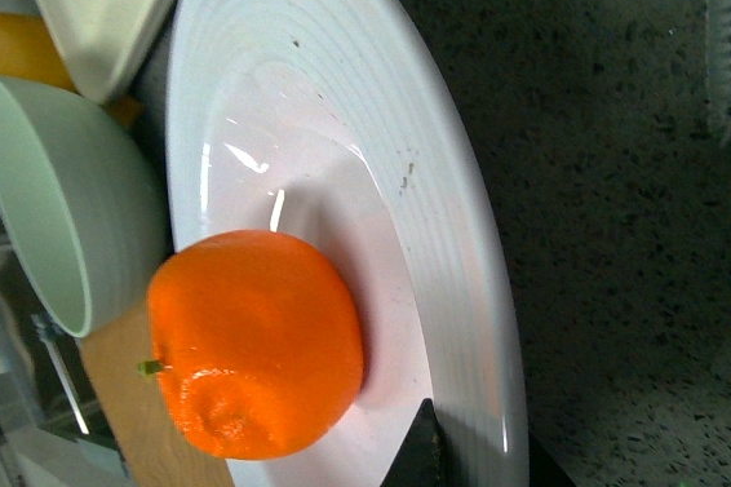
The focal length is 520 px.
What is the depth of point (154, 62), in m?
0.264
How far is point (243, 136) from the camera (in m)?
0.173
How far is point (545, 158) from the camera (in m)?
0.122
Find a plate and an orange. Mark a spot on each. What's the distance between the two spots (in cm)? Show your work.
Plate: pixel (377, 175), depth ≈ 9.0 cm
Orange: pixel (253, 323), depth ≈ 13.6 cm
Gap across the image ≈ 4.6 cm
Depth gap = 13.6 - 9.0 = 4.6 cm
Total distance = √(gap across the image² + depth gap²) = √(4.6² + 4.6²) = 6.5 cm
